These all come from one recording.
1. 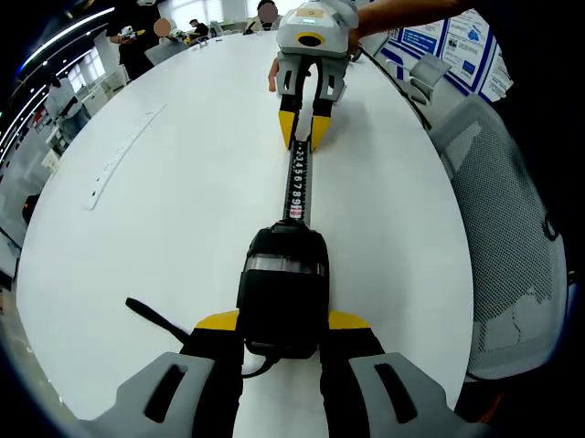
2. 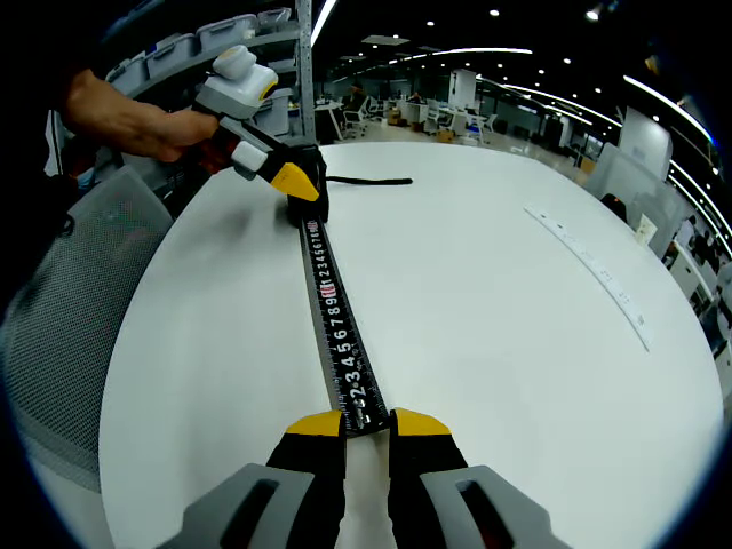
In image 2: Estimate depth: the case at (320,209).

248 mm

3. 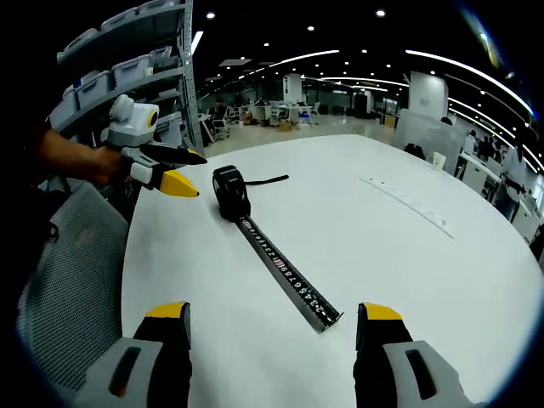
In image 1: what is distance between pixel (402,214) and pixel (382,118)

216 mm

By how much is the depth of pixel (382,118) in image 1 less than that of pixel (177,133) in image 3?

693 mm

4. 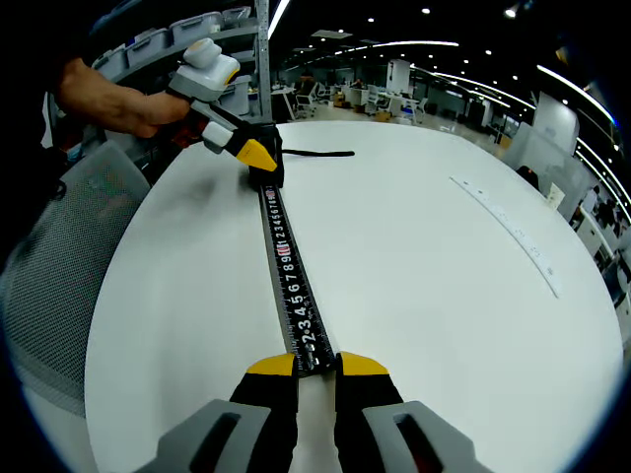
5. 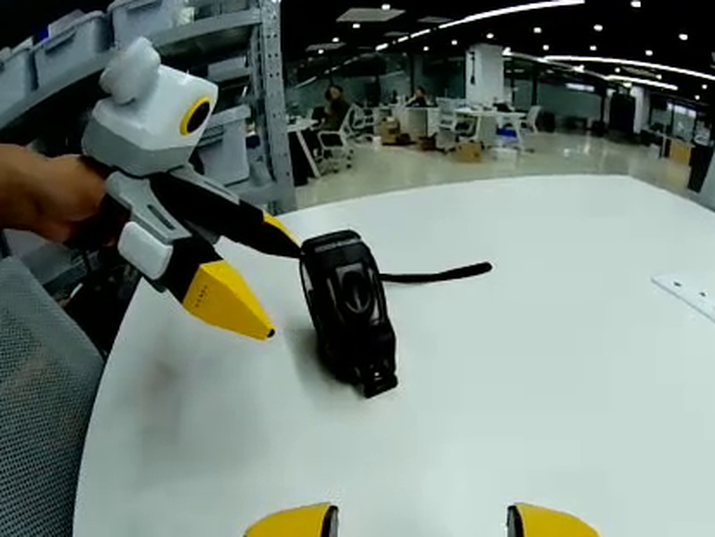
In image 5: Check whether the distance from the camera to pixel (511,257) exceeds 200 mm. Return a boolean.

true

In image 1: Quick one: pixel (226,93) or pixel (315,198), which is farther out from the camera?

pixel (226,93)

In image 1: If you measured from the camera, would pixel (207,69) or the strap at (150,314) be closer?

the strap at (150,314)

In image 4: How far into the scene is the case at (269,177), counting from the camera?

250 mm

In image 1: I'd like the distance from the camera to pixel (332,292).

165 mm

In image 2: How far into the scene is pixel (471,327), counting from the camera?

169 mm

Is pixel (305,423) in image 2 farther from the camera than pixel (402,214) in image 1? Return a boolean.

false

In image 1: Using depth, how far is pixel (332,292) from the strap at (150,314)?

184 mm

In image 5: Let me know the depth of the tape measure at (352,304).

227 mm

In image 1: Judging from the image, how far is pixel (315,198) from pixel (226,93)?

326 mm

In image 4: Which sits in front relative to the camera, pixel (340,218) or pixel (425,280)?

pixel (425,280)

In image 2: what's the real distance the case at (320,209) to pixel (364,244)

65 mm

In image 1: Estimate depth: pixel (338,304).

160 mm

